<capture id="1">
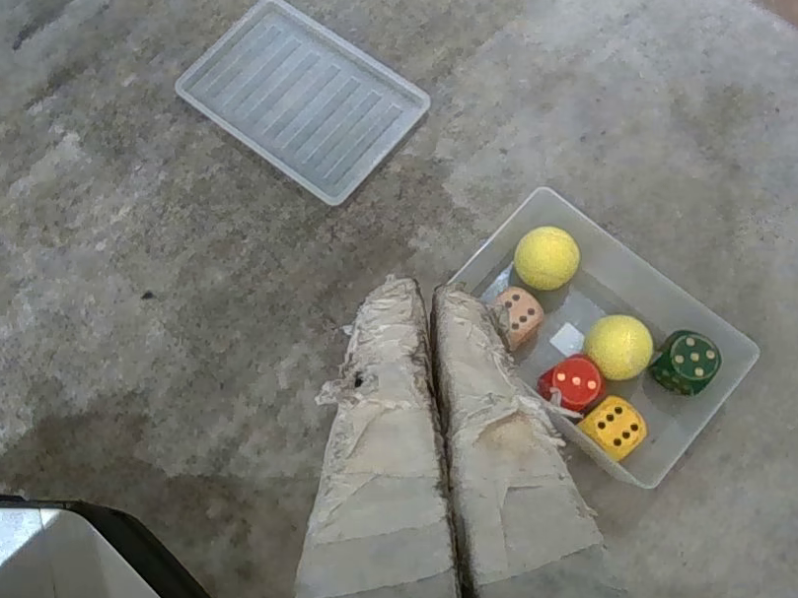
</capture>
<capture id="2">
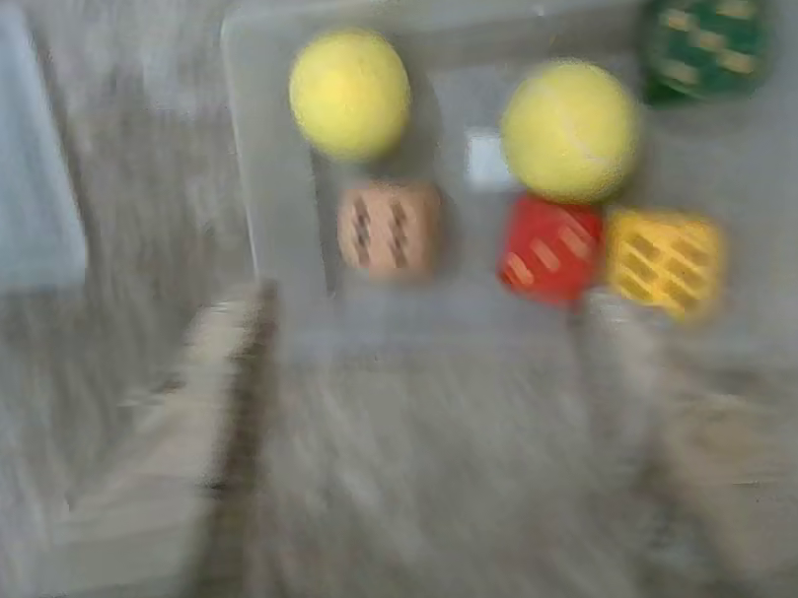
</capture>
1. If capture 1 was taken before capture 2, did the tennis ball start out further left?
no
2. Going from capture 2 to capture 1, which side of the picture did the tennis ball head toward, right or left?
right
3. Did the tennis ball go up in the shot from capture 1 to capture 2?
yes
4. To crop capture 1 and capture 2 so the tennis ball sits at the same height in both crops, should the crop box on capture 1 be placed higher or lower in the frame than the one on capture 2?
lower
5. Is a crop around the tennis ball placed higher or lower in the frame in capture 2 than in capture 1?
higher
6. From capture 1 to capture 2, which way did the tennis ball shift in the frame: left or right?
left
